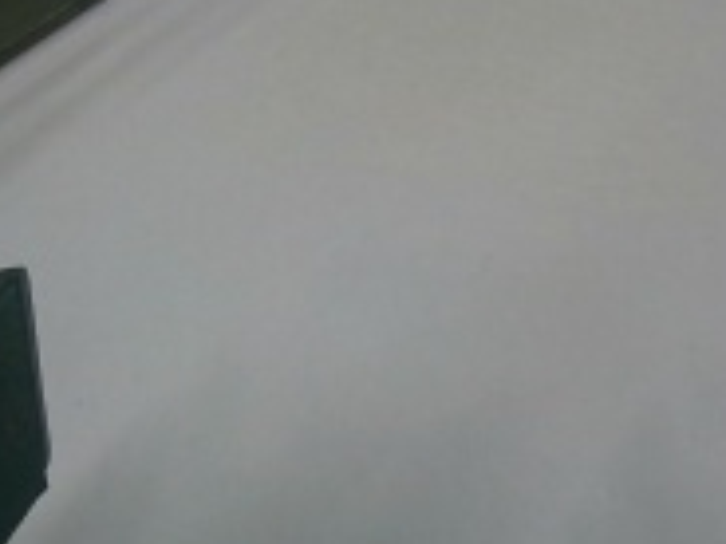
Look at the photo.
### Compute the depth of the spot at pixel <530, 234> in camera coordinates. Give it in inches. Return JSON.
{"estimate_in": 8.2}

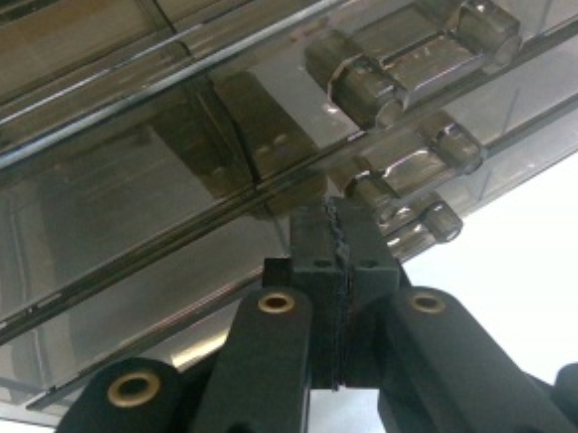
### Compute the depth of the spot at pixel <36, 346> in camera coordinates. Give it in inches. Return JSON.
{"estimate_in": 3.7}

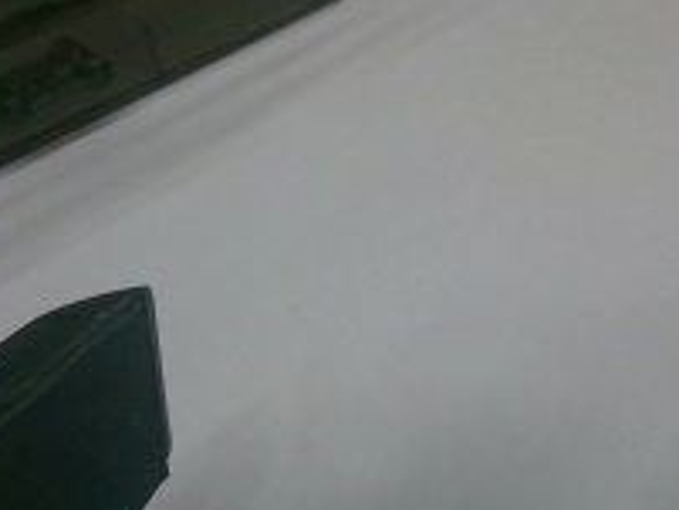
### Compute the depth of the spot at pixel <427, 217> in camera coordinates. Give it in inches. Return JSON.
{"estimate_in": 7.9}

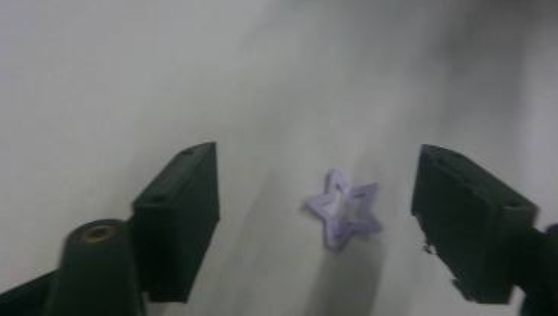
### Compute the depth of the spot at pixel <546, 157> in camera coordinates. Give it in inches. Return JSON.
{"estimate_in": 5.6}

